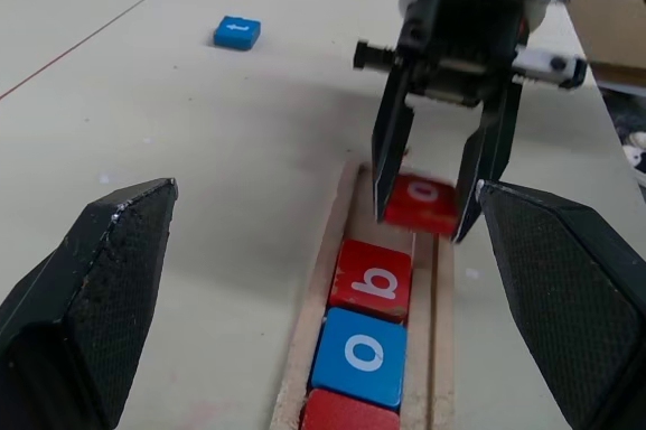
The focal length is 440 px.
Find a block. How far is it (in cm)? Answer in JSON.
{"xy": [361, 351], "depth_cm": 16.0}
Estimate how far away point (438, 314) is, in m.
0.182
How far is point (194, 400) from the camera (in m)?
0.154
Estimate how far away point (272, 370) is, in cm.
16.4
